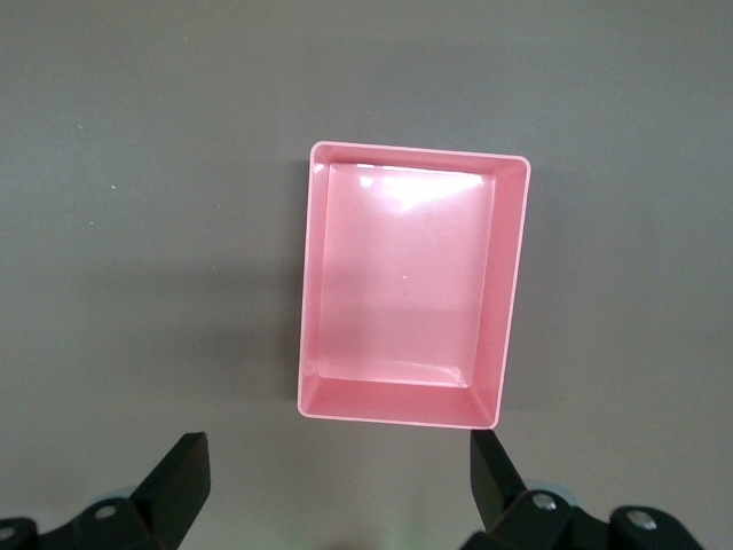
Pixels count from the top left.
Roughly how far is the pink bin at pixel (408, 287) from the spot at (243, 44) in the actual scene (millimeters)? Close to 378 mm.
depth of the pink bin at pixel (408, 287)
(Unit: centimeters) About 60.4 cm from the camera.
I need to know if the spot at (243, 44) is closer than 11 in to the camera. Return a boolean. False
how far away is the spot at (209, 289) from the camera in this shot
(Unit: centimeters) I'd estimate 61.0 cm.
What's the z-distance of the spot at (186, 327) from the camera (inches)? Somewhere near 24.4 in.
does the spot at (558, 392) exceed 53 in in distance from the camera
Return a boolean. False
